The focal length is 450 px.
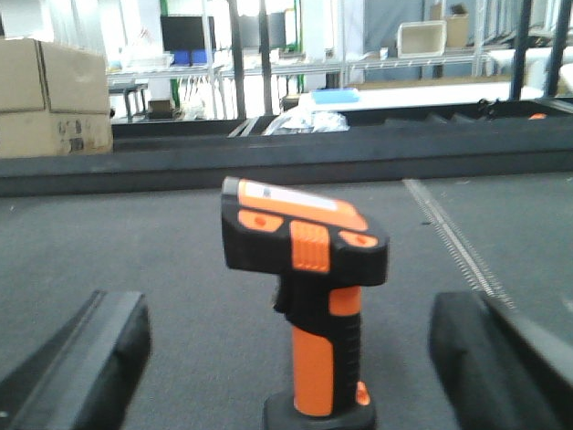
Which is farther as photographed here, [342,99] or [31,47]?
[342,99]

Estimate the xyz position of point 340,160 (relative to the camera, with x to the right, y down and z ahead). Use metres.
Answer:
(0.101, -0.101, 0.836)

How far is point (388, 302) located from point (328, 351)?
0.203 m

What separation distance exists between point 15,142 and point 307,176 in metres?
0.587

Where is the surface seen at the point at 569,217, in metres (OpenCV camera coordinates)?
(0.399, 0.004, 0.643)

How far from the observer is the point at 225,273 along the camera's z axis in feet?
1.820

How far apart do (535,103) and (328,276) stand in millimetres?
1689

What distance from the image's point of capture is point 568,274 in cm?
50.7

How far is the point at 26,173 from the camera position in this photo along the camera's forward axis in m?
0.885

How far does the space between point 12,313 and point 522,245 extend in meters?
0.607

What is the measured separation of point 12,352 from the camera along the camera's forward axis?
43.9 cm

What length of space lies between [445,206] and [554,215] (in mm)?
147

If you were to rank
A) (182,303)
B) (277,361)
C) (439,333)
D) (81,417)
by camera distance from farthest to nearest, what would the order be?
(182,303)
(277,361)
(439,333)
(81,417)

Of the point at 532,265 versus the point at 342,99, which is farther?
the point at 342,99

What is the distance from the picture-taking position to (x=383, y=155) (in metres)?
0.835

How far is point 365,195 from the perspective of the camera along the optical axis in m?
0.776

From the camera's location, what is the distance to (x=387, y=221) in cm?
66.9

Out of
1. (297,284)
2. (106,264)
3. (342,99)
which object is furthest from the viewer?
(342,99)

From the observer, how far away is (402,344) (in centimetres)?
41.4

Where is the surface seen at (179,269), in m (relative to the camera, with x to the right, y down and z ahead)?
(-0.134, 0.069, 0.570)

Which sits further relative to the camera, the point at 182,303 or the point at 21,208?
the point at 21,208

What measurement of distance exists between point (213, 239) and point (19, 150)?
53.0 centimetres

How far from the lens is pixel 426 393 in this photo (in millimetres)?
359
